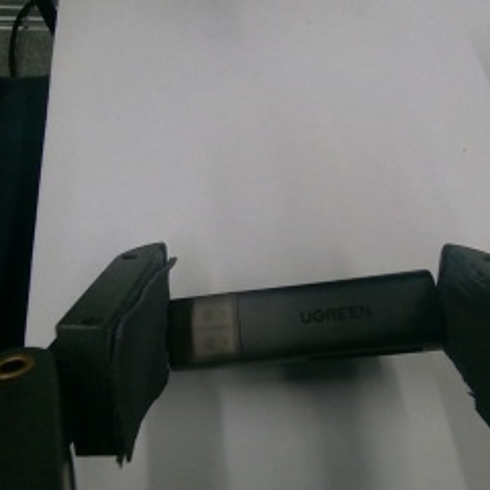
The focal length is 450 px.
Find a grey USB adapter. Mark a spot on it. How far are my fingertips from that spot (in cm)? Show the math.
Where the fingertips would meet: pixel (299, 270), depth ≈ 11.2 cm
Grey USB adapter: pixel (307, 325), depth ≈ 8.7 cm
Forward = object depth - fingertip depth = 8.7 - 11.2 = -2.5 cm
Right of the fingertips ≈ -0.1 cm
Down from the fingertips ≈ 0.9 cm
Straight-line distance = sqrt(forward^2 + right^2 + down^2) = sqrt((-2.5)^2 + (-0.1)^2 + 0.9^2) = 2.7 cm
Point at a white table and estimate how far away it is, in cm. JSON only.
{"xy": [282, 154], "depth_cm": 14.5}
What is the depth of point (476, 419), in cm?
11.4
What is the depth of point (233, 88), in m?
0.155
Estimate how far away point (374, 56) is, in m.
0.169
